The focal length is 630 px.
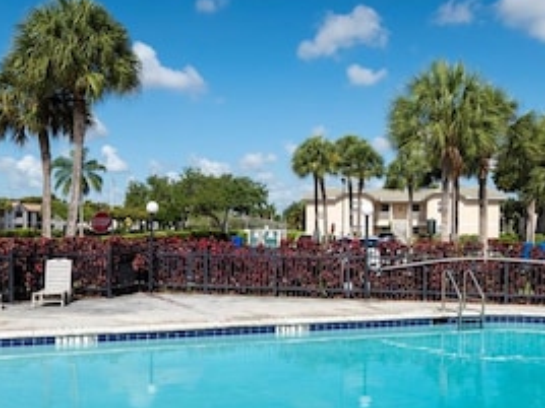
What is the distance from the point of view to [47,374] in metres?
8.86

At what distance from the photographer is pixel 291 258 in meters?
15.2

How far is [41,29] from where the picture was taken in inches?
883

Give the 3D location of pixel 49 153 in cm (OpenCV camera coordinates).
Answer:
(-876, -195, 2508)

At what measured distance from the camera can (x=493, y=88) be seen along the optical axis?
25167 mm

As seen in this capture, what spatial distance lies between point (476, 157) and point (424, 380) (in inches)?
692

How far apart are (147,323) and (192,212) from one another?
5735 centimetres

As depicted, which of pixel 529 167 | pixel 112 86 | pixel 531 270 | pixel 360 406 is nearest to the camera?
pixel 360 406

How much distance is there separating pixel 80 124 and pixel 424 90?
13184 millimetres

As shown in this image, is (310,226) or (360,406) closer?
(360,406)

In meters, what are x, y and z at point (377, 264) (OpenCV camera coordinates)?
(2.45, 1.45, 14.75)

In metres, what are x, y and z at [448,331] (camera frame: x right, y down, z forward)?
(3.48, 2.55, 12.38)

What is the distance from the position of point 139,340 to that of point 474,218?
52040 mm

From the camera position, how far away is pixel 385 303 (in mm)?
14411

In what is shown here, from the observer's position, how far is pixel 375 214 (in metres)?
62.4

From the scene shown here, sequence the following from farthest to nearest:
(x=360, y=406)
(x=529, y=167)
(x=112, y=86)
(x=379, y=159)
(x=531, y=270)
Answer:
1. (x=379, y=159)
2. (x=529, y=167)
3. (x=112, y=86)
4. (x=531, y=270)
5. (x=360, y=406)

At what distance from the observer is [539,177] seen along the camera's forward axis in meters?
30.3

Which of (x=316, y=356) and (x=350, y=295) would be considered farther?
(x=350, y=295)

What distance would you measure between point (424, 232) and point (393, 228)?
3744 millimetres

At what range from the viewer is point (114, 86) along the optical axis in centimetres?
2347

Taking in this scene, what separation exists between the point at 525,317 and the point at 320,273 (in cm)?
467

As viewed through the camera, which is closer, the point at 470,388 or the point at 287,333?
the point at 470,388

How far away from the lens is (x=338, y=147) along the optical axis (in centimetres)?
5097
